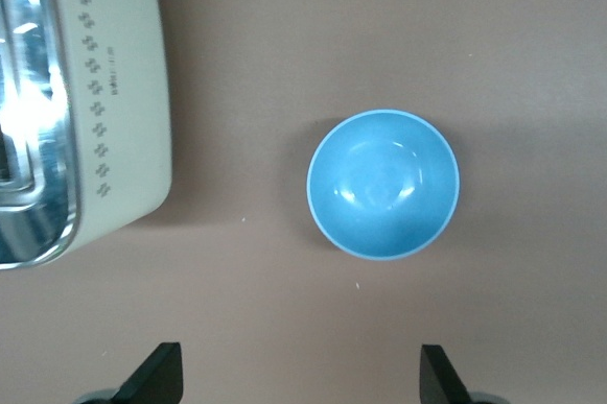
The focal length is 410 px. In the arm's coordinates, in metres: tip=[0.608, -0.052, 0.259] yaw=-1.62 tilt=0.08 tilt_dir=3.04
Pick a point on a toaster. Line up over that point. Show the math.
Toaster: at (79, 140)
Spot straight below the gripper: (317, 231)
Offset right in the image ≈ -0.136 m
Offset up in the image ≈ 0.094 m
Image right, in the arm's axes = (cos(yaw), sin(yaw)) = (cos(-1.62), sin(-1.62)) = (-0.049, -0.999)
Image up, in the arm's axes = (-sin(yaw), cos(yaw)) = (0.999, -0.049)
Move = offset right * image right + offset up * image up = -0.136 * (-0.049, -0.999) + 0.094 * (0.999, -0.049) = (0.101, 0.131) m
New position = tip + move = (0.608, -0.052) + (0.101, 0.131) = (0.709, 0.079) m
Distance to move = sqrt(0.101^2 + 0.131^2) = 0.165 m
Lined up before the move (within 0.02 m)? 0.165 >= 0.02, so no
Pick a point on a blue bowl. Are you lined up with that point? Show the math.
Blue bowl: at (383, 176)
Spot straight below the gripper: (317, 231)
Offset right in the image ≈ 0.066 m
Offset up in the image ≈ 0.057 m
Image right, in the arm's axes = (cos(yaw), sin(yaw)) = (cos(-1.62), sin(-1.62)) = (-0.049, -0.999)
Image up, in the arm's axes = (-sin(yaw), cos(yaw)) = (0.999, -0.049)
Move = offset right * image right + offset up * image up = 0.066 * (-0.049, -0.999) + 0.057 * (0.999, -0.049) = (0.054, -0.069) m
New position = tip + move = (0.608, -0.052) + (0.054, -0.069) = (0.662, -0.121) m
Distance to move = sqrt(0.054^2 + (-0.069)^2) = 0.088 m
Lined up (within 0.02 m)? 0.088 >= 0.02, so no
